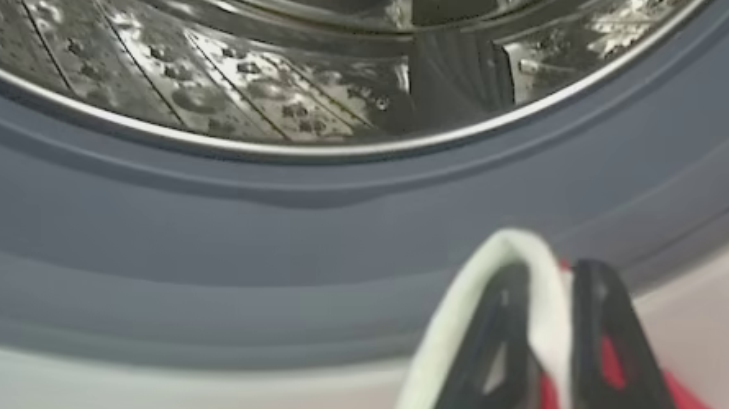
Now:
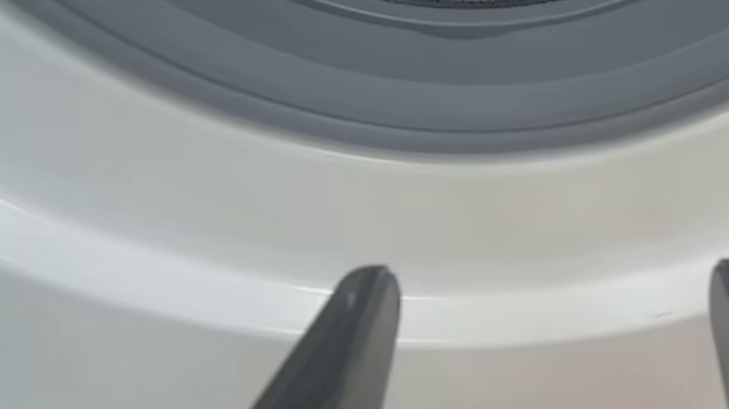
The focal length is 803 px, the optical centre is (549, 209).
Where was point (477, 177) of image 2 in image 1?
[326, 395]
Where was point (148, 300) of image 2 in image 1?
out of view
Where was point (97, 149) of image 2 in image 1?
out of view
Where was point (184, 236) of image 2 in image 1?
out of view
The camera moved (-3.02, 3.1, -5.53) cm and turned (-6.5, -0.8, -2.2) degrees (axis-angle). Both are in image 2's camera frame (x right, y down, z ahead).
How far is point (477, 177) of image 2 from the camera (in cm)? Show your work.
In image 1: (326, 395)
Lens distortion: small
Corrected for the turn = (326, 395) rotated by (6.5, 0.8, 2.2) degrees = (337, 292)
Shift in x = 337 - 477 = -140 px
Pixels from centre = 337 - 549 = -212 px
Depth = (focal length * move right - pixels from centre * move ahead) / shift = (803 * (-3.02) - (-212) * (-5.53)) / (-140) = (-2425.06 - 1172.36) / (-140) = -3597.42 / (-140) = 25.7 cm
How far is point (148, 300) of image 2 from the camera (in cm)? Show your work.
In image 1: out of view, so can't triangulate
Estimated depth ~ 27.7 cm
